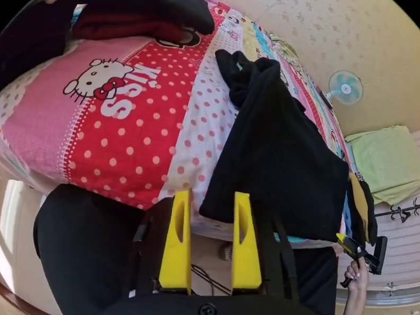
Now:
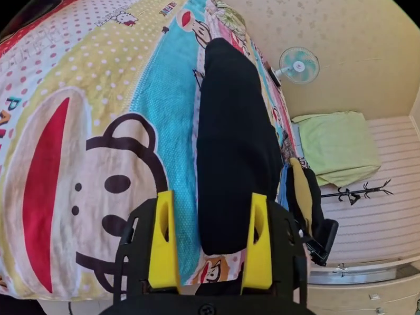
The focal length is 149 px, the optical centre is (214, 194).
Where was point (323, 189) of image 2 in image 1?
[377, 208]
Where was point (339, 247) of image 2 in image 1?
[392, 269]
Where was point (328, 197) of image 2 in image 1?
[382, 216]
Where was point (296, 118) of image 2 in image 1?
[348, 137]
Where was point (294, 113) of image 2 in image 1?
[346, 132]
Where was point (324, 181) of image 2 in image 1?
[378, 200]
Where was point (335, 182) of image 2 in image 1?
[387, 200]
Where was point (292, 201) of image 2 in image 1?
[352, 207]
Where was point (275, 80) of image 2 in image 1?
[327, 103]
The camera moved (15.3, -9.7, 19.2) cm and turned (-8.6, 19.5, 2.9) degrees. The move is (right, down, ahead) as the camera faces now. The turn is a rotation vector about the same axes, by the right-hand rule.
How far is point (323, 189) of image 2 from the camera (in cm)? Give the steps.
In image 1: (377, 208)
Lens distortion: too large to triangulate
Depth ≈ 205.2 cm
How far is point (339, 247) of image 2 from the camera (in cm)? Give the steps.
In image 1: (392, 269)
Lens distortion: too large to triangulate
Depth ≈ 179.0 cm
